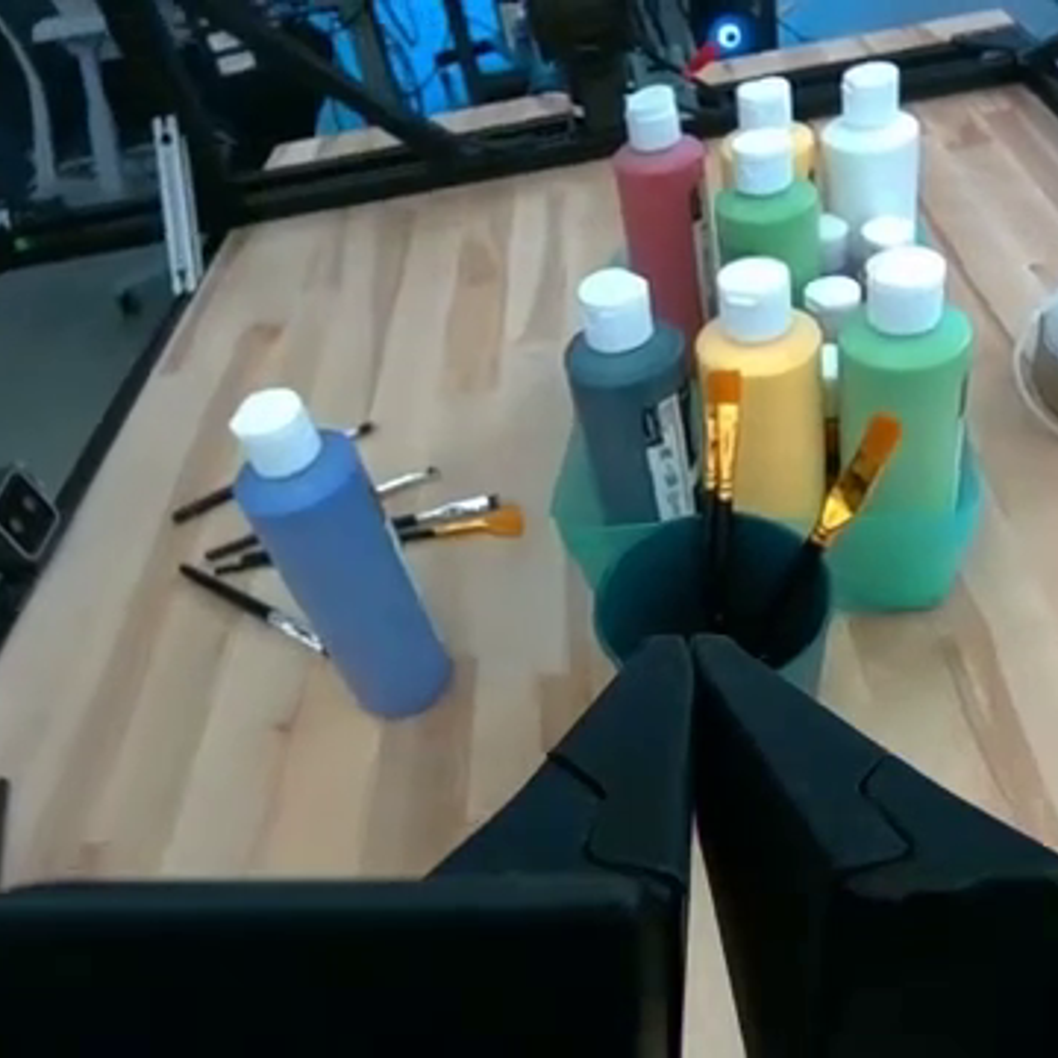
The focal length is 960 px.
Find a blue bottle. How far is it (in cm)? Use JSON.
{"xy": [304, 483], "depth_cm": 35.3}
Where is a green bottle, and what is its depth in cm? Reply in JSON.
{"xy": [768, 210], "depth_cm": 45.5}
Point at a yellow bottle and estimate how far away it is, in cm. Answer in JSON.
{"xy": [759, 342], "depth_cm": 36.1}
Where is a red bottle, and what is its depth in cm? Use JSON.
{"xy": [662, 157], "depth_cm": 50.2}
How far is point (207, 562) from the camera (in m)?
0.547
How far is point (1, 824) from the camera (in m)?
0.437
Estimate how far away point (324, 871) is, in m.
0.393
